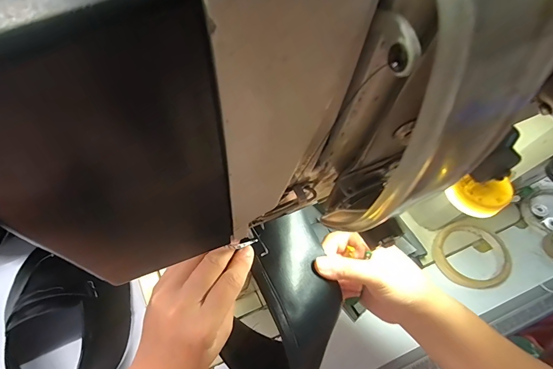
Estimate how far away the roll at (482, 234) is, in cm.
44.8
